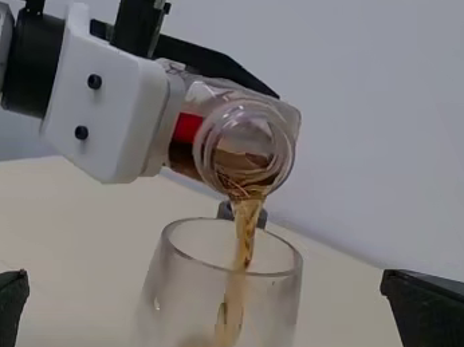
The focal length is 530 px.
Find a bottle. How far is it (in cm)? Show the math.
Pixel: (235, 134)
Edge pixels: (176, 119), (291, 165)
Span in the image = sqrt((291 - 176)^2 + (165 - 119)^2) = 124 px
Real span ≈ 4.6 cm
Distance = focal length * real span / span in the image = 530 * 4.6 / 124 = 19.7 cm
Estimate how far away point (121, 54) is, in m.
0.175
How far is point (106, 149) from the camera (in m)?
0.184
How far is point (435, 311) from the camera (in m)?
0.085
